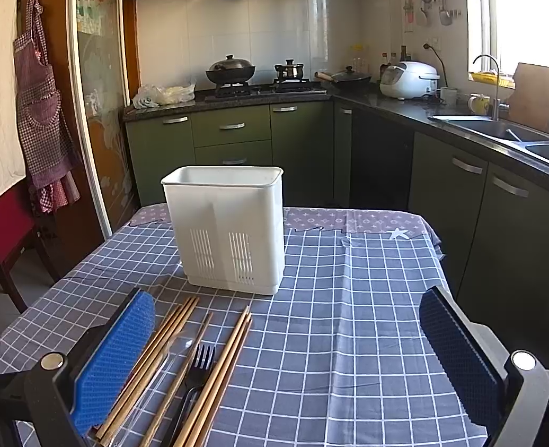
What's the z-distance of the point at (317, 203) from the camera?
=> 2.22 m.
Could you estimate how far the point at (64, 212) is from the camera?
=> 1.38 m, roughly.
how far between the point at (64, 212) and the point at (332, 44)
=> ~2.16 m
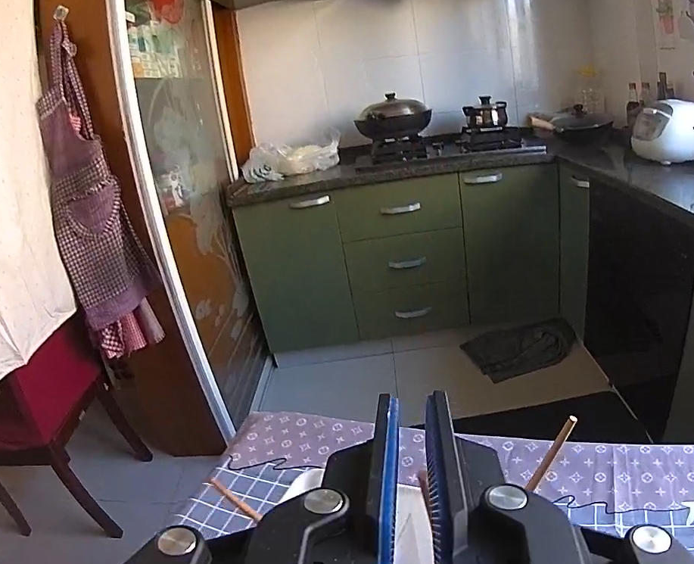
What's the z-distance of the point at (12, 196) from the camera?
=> 0.97 m.
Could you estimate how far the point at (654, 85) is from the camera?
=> 1.48 m, roughly.
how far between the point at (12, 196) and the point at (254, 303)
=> ~1.19 m
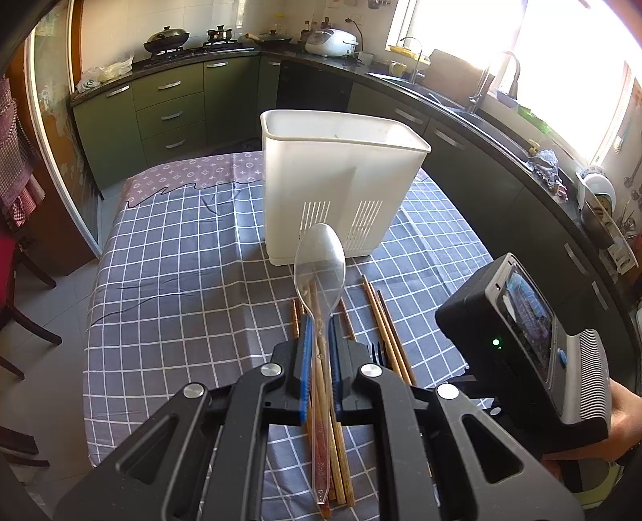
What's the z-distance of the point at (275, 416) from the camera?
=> 0.07 m.
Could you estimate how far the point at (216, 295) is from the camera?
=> 0.25 m, roughly.
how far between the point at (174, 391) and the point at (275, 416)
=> ~0.18 m
